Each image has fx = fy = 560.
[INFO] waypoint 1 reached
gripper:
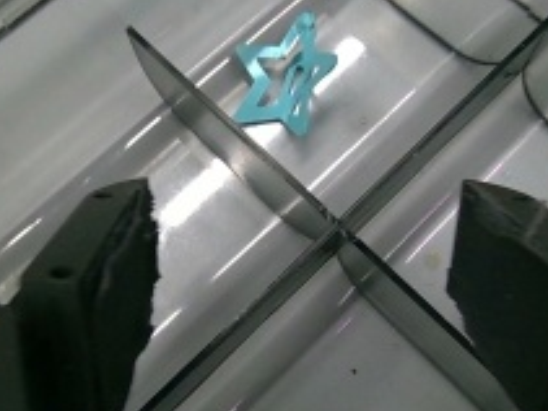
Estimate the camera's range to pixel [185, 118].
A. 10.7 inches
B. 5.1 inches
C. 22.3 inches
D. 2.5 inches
B.
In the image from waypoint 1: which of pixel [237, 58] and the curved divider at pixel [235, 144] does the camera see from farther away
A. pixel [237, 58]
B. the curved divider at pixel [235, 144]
A.
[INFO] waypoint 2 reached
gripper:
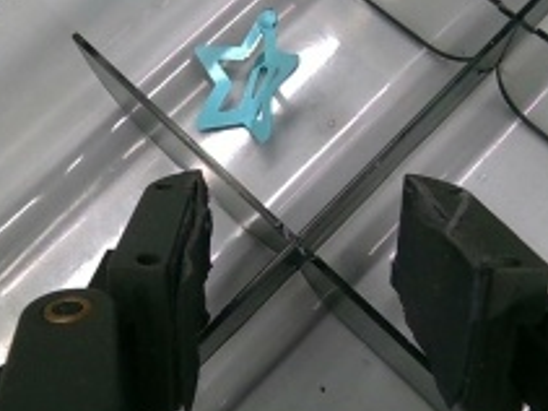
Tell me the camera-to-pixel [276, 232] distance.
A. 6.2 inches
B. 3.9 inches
B.
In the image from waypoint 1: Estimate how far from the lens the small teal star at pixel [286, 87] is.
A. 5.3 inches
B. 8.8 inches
A.
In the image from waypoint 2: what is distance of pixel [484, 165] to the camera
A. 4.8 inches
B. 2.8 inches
A.
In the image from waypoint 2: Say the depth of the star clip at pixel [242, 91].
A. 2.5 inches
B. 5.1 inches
B.
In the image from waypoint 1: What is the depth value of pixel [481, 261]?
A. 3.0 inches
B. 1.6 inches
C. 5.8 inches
A.
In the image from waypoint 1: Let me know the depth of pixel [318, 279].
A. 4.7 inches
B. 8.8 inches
A.
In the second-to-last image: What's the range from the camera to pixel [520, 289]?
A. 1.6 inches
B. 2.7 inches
B.
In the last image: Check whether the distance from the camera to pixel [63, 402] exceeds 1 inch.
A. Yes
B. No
A.
